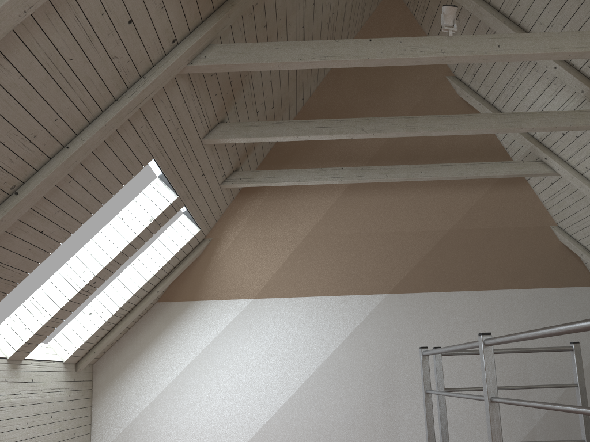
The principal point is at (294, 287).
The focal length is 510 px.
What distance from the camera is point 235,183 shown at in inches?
121

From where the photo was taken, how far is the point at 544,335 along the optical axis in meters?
1.17

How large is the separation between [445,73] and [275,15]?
4.54ft

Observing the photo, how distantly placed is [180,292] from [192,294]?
3.7 inches

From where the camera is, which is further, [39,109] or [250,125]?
[250,125]

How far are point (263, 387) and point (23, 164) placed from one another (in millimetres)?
2398

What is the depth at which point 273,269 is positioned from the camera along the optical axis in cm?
369

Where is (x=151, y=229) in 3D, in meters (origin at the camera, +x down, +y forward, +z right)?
(-0.32, 2.79, -0.79)

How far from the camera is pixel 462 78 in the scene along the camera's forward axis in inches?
122

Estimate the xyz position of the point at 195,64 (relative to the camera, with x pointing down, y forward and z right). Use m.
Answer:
(-0.83, 1.90, -0.37)

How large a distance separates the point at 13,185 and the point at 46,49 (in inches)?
19.8

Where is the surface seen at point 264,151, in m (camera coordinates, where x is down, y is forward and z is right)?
(-0.87, 3.23, -0.20)

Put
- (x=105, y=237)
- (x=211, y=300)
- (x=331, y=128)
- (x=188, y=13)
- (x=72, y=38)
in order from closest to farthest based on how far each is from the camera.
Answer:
(x=72, y=38), (x=188, y=13), (x=331, y=128), (x=105, y=237), (x=211, y=300)

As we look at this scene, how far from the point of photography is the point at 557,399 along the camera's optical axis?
365cm

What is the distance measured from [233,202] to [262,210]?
0.20 m

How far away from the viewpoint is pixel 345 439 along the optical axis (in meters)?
3.62

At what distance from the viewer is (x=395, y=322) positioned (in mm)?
3758

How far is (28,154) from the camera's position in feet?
5.46

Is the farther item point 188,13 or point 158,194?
point 158,194

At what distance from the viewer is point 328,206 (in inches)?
137

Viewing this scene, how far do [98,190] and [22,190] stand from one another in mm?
407

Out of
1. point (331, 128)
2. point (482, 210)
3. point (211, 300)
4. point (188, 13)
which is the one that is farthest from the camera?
point (211, 300)

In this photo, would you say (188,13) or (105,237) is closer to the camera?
(188,13)
